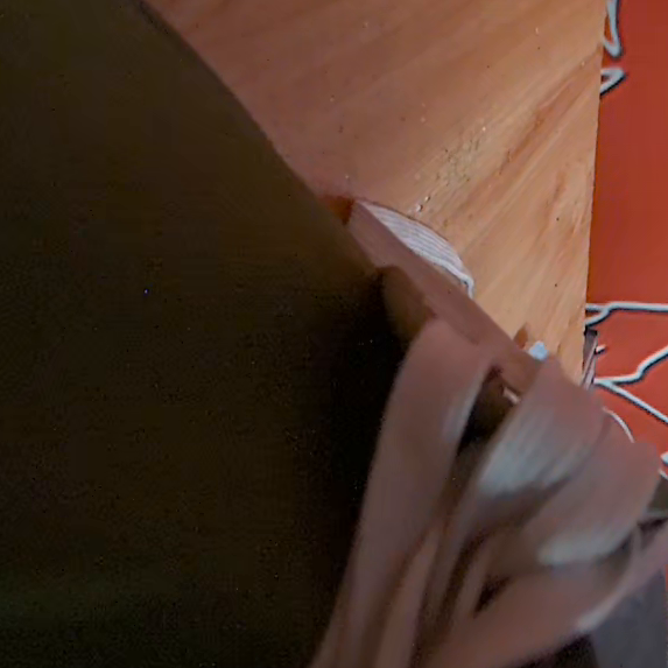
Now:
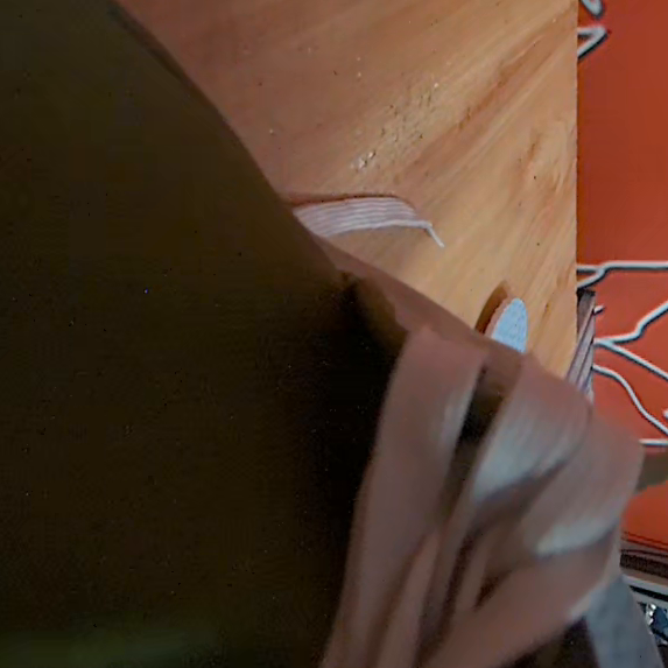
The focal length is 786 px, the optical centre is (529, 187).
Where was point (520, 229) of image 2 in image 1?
[542, 270]
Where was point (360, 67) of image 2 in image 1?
[424, 112]
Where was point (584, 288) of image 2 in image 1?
[589, 327]
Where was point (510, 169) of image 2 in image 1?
[537, 211]
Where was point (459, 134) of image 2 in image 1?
[499, 177]
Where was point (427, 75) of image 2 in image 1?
[477, 119]
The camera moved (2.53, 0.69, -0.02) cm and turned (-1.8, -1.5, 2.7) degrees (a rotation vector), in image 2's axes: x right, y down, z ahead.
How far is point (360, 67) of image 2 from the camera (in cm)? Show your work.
In image 1: (424, 112)
Lens distortion: small
Corrected for the turn = (424, 112) rotated by (1.8, 1.5, -2.7) degrees = (441, 92)
Parallax in x = 441 - 360 = 81 px
Pixels from centre = 441 - 529 = -88 px
Depth = (focal length · move right - pixels from centre · move ahead) / parallax = (786 · 2.53 - (-88) · (-0.02)) / 81 = (1988.58 - 1.76) / 81 = 1986.82 / 81 = 24.5 cm
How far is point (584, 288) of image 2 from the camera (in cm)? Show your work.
In image 1: (589, 327)
Lens distortion: small, but non-square pixels can throw off triangulation
Depth by eye ≈ 69.3 cm
